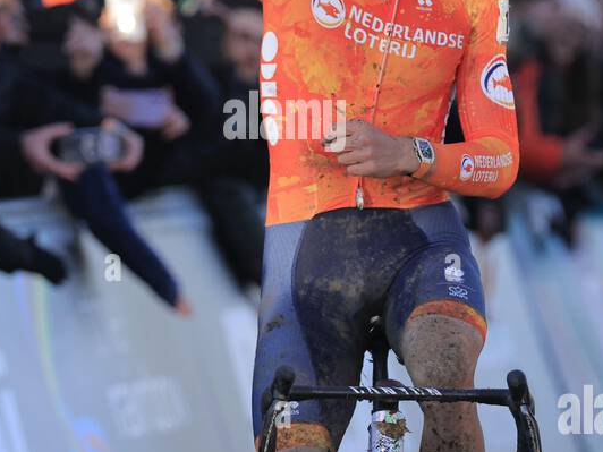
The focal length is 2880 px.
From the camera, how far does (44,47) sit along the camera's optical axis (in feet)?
36.9

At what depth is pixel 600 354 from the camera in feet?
47.9

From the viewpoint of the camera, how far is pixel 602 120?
14.6 metres

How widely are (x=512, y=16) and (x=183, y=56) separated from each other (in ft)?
8.67

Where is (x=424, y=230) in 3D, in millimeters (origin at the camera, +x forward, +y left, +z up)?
(7843, -334, -12)

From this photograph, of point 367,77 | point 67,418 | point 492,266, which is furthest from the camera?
point 492,266

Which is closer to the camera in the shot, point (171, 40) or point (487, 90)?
point (487, 90)

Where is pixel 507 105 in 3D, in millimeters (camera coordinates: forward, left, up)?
(7929, -566, 331)

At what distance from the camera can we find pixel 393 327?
769 centimetres

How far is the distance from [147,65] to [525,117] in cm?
269

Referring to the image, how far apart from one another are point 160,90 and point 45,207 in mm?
886

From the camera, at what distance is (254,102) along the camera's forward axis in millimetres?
12226

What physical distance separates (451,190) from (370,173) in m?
0.41

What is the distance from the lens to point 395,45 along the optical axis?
783 cm

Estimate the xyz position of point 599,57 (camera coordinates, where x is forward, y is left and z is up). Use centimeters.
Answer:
(1462, -151, 86)

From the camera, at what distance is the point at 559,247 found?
48.0ft

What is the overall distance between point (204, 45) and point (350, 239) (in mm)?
4642

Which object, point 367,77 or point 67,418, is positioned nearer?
point 367,77

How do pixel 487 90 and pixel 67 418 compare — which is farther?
pixel 67 418

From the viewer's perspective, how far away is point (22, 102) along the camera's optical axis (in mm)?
11003

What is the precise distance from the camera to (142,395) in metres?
11.2

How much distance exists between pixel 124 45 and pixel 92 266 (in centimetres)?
102

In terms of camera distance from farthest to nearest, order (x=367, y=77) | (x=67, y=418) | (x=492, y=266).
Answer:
(x=492, y=266)
(x=67, y=418)
(x=367, y=77)
